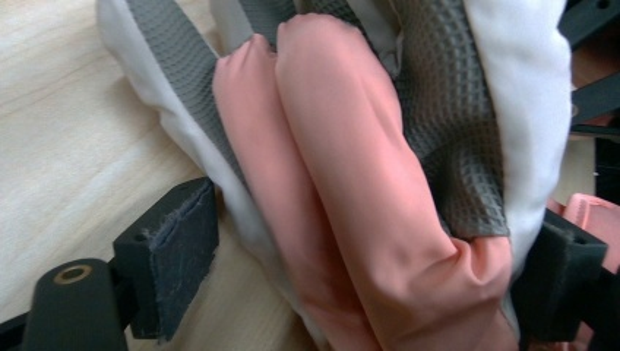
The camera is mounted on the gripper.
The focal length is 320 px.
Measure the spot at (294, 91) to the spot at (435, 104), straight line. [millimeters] About 29 millimeters
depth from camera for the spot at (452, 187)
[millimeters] About 67 millimeters
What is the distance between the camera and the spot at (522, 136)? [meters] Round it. About 0.06 meters
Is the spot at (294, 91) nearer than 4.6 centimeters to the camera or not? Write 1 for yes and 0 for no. 0
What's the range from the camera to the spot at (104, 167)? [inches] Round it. About 4 inches
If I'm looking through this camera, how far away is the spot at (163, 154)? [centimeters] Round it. About 11 centimeters
